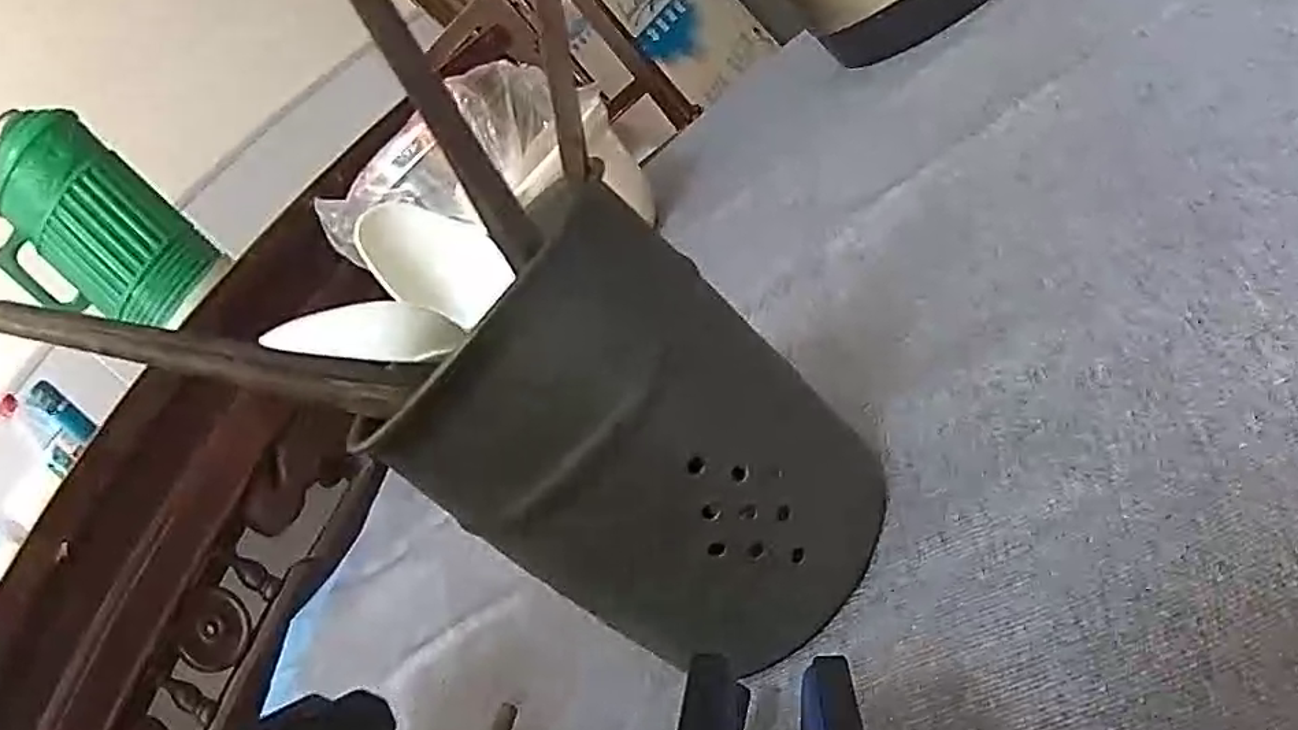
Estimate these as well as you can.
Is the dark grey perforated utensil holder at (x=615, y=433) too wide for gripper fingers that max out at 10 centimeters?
No.
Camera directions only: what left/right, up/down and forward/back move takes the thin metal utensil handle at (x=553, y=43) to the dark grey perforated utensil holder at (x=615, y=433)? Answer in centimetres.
Right 1.4 centimeters / down 7.7 centimeters / forward 0.4 centimeters.
